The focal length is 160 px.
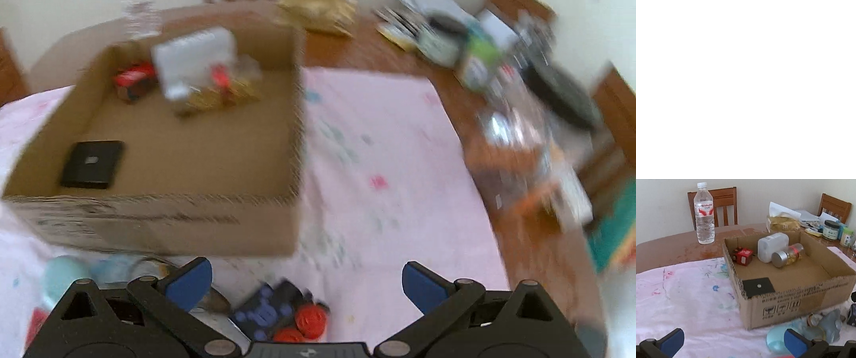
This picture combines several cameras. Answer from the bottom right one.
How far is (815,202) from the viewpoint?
59.23 inches

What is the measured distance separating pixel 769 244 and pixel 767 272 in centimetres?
6.9

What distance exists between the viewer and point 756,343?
238 mm

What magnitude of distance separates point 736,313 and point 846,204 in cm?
140.9

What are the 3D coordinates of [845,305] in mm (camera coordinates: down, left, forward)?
(75, -229, 306)

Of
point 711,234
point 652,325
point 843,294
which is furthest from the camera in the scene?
point 711,234

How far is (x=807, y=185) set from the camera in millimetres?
1379

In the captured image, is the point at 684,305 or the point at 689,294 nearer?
the point at 684,305

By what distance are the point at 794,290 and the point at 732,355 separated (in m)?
0.138

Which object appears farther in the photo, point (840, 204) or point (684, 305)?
point (840, 204)

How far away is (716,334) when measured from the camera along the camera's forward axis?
0.248m

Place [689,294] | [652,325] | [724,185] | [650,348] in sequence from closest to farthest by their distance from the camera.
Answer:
[650,348] → [652,325] → [689,294] → [724,185]

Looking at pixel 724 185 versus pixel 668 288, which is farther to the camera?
pixel 724 185

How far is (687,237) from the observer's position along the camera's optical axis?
623mm

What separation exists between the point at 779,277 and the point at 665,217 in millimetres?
1163

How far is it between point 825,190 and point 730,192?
98.1cm

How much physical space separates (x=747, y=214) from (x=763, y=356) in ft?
4.313

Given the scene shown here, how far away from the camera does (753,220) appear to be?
1433 mm

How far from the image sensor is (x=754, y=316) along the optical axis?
240mm

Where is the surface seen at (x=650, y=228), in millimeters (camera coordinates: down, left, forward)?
(-361, 789, 1149)

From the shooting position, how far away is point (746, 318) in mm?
240

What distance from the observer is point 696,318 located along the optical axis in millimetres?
277

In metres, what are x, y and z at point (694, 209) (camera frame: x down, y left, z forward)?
(-0.470, 0.391, 1.148)
